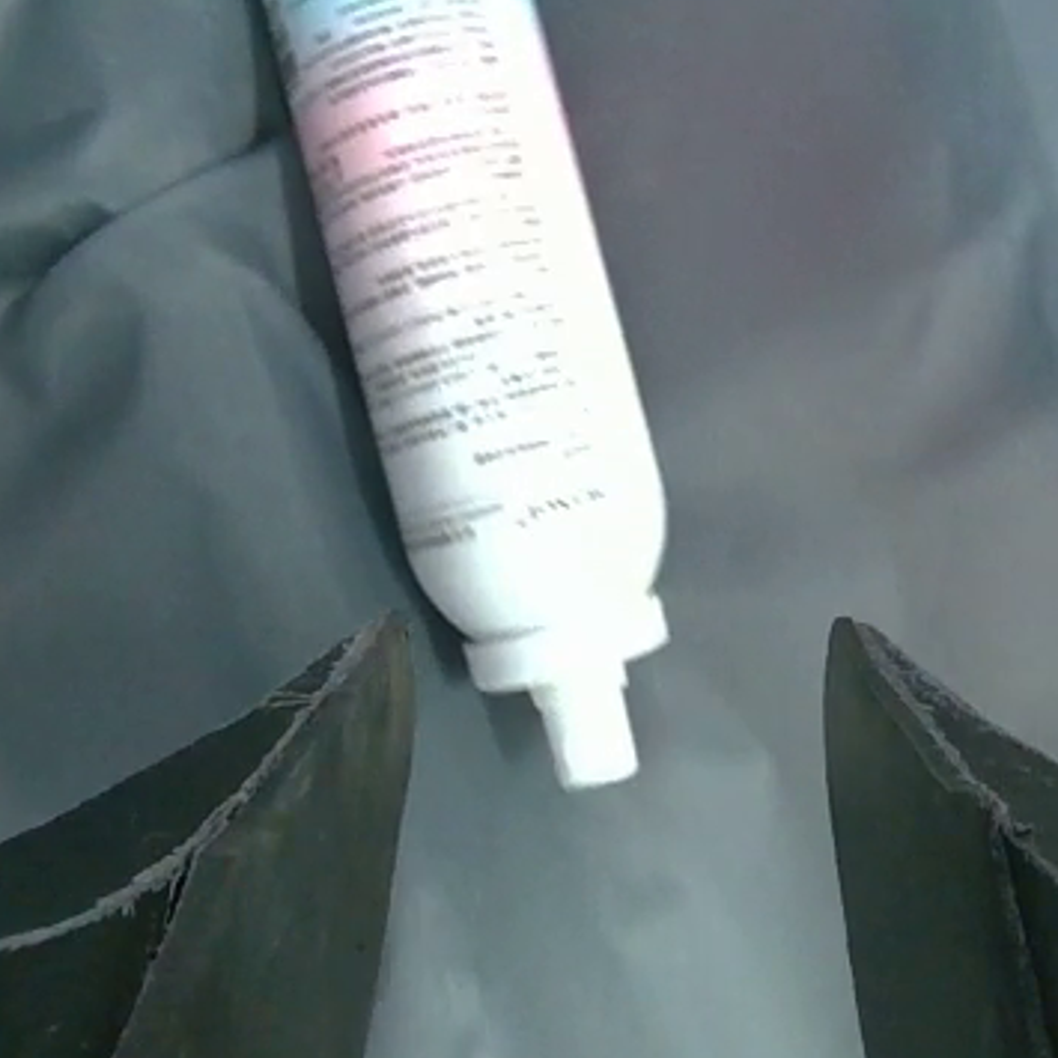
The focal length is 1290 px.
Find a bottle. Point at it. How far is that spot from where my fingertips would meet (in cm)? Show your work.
Where the fingertips would meet: at (616, 640), depth ≈ 14.9 cm
Bottle: at (454, 254), depth ≈ 19.9 cm
Ahead = object depth - fingertip depth = 19.9 - 14.9 = 5.0 cm
Right of the fingertips ≈ -2.5 cm
Down from the fingertips ≈ -5.4 cm
Straight-line distance = √(ahead² + right² + down²) = √(5.0² + (-2.5)² + (-5.4)²) = 7.8 cm
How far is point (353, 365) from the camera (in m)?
0.213
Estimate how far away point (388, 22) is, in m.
0.199
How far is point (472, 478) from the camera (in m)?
0.200
